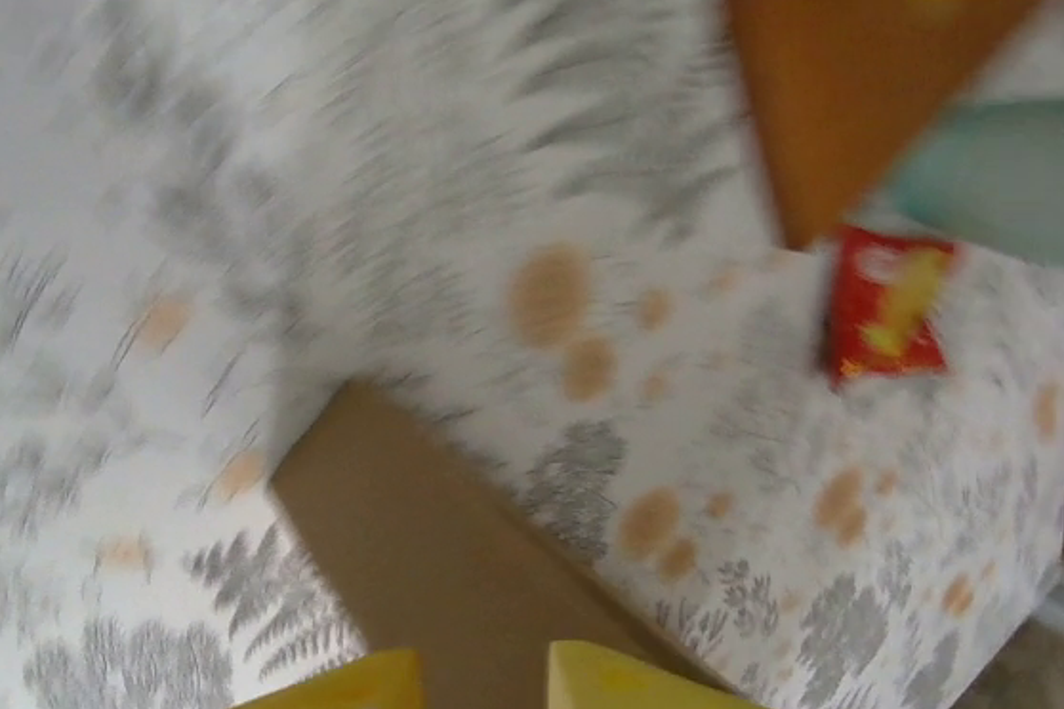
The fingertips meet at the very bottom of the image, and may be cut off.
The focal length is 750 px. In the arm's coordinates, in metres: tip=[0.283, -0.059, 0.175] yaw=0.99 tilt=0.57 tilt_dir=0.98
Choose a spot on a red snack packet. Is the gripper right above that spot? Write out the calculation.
Red snack packet: pixel (891, 277)
Where the gripper would land: (177, 327)
Gap right in the picture ≈ 0.333 m
Gap up in the picture ≈ -0.036 m (as if seen from straight overhead; perspective puts the point's pixel above the landing spot)
Picture right, in the arm's axes = (cos(yaw), sin(yaw)) = (cos(0.99), sin(0.99)) = (0.549, 0.836)
Picture up, in the arm's axes = (-sin(yaw), cos(yaw)) = (-0.836, 0.549)
Move = gap right × picture right + gap up × picture up = 0.333 × (0.549, 0.836) + (-0.036) × (-0.836, 0.549) = (0.213, 0.259) m
New position = tip + move = (0.283, -0.059) + (0.213, 0.259) = (0.496, 0.200) m
Length of the move = √(0.213² + 0.259²) = 0.335 m
Lined up (within 0.02 m)? 0.335 ≥ 0.02, so no
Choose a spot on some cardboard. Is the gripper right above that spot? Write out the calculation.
Cardboard: pixel (441, 572)
Where the gripper would land: (177, 327)
Gap right in the picture ≈ 0.035 m
Gap up in the picture ≈ -0.048 m
Picture right, in the arm's axes = (cos(yaw), sin(yaw)) = (cos(0.99), sin(0.99)) = (0.549, 0.836)
Picture up, in the arm's axes = (-sin(yaw), cos(yaw)) = (-0.836, 0.549)
Move = gap right × picture right + gap up × picture up = 0.035 × (0.549, 0.836) + (-0.048) × (-0.836, 0.549) = (0.059, 0.003) m
New position = tip + move = (0.283, -0.059) + (0.059, 0.003) = (0.342, -0.056) m
Length of the move = √(0.059² + 0.003²) = 0.059 m
Lined up (within 0.02 m)? 0.059 ≥ 0.02, so no
